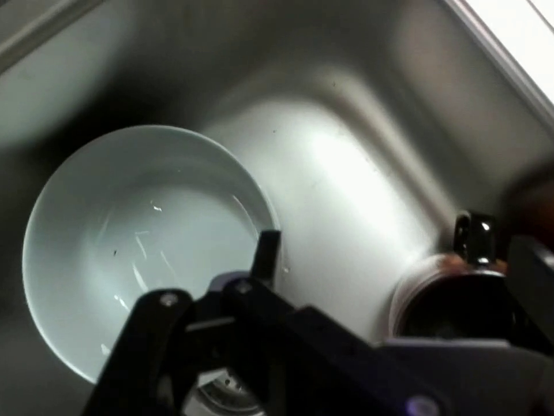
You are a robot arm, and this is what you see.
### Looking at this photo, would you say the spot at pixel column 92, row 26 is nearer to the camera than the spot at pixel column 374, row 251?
Yes

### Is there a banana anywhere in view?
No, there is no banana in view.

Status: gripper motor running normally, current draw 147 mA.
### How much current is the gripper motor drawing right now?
147 mA

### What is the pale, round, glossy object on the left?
A bowl

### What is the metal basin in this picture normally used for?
Washing dishes

